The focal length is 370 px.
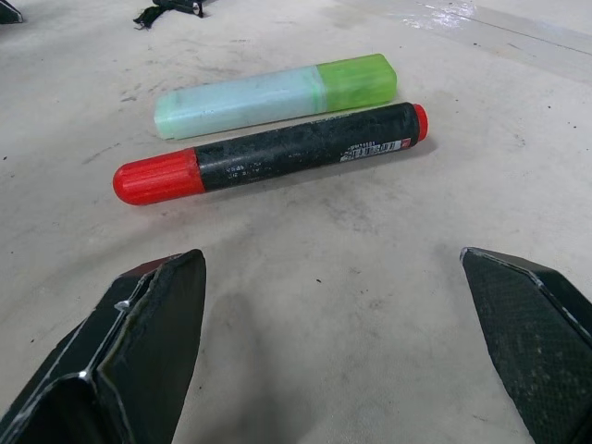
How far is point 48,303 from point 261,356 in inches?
2.67

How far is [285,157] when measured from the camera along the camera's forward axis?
13.9 centimetres

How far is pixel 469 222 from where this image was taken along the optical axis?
12.3 cm

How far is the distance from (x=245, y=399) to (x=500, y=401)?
6.1 centimetres

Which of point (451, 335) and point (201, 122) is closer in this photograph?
point (451, 335)

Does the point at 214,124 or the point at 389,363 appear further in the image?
the point at 214,124

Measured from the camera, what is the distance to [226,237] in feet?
0.409

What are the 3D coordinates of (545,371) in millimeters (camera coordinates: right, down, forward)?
(48, 28, 67)

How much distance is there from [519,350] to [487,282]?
0.017 meters

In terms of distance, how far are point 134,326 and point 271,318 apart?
0.158 ft

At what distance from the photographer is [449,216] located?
4.94 inches

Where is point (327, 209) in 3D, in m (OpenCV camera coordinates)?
(0.013, -0.005, 0.131)

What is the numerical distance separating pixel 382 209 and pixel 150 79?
15.1cm

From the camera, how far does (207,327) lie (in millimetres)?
104

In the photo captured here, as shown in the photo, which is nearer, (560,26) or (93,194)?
(93,194)

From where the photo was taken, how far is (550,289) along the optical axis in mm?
68

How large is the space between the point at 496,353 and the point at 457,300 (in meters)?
0.019

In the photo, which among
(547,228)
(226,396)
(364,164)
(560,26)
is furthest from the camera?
(560,26)

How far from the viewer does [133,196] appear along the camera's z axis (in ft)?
0.433

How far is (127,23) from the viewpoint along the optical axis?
0.256m

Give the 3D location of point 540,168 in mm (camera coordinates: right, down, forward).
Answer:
(96, -21, 138)

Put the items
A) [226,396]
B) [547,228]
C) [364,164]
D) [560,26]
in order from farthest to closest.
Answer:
[560,26], [364,164], [547,228], [226,396]

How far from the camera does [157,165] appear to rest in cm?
13.3
